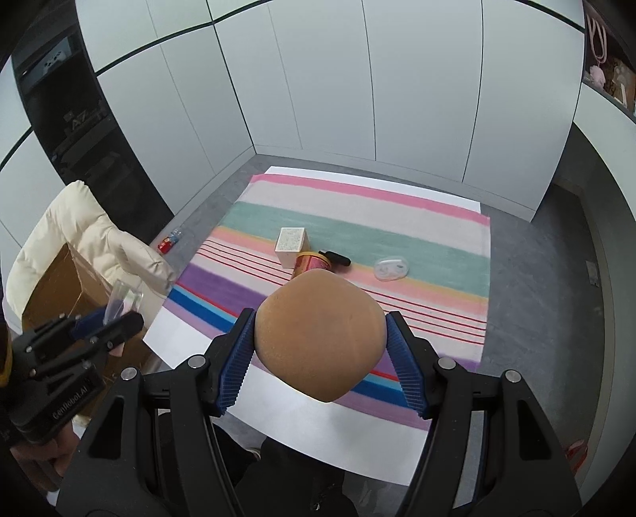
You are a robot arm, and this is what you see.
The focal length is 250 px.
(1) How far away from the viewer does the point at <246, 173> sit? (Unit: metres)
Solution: 1.50
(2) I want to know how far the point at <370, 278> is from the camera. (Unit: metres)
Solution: 0.39
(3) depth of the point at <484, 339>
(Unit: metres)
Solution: 0.29
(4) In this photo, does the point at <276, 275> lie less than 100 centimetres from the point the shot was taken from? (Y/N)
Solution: Y
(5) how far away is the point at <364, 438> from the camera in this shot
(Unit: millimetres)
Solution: 243
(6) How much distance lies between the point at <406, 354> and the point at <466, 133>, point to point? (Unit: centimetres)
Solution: 111
